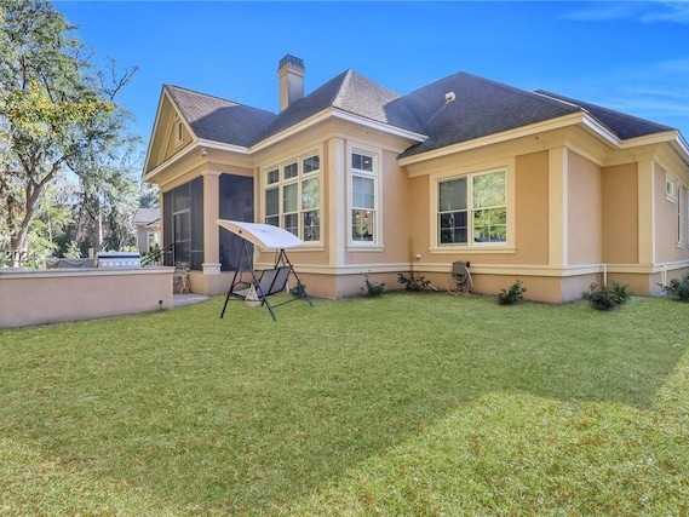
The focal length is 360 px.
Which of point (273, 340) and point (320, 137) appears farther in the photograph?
point (320, 137)

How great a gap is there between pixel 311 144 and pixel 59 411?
7181 millimetres

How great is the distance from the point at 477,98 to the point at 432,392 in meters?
8.80

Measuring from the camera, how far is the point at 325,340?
4.58 meters

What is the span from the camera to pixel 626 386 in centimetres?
308

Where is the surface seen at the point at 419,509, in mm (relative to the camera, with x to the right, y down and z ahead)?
(340, 1146, 1665)

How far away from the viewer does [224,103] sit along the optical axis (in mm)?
12356

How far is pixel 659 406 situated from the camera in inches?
107

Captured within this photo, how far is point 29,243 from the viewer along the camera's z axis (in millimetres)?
16349

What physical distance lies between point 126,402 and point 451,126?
864cm

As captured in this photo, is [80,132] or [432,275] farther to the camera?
[80,132]

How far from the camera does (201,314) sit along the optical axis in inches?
258

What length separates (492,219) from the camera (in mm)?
7947

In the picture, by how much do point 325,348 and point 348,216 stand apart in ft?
14.5

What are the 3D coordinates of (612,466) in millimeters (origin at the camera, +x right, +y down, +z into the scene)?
(1424, 1111, 1987)

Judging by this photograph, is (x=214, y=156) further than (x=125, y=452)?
Yes

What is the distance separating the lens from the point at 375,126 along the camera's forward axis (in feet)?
26.8

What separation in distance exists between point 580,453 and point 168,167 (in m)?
12.6

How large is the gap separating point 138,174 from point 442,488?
19.0 m

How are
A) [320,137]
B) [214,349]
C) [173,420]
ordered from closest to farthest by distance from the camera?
[173,420]
[214,349]
[320,137]

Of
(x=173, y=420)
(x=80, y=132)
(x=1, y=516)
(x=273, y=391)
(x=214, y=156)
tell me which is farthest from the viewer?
(x=80, y=132)

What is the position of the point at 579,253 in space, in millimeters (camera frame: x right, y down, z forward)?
(4725, -103, 7479)

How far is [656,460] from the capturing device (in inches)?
80.6
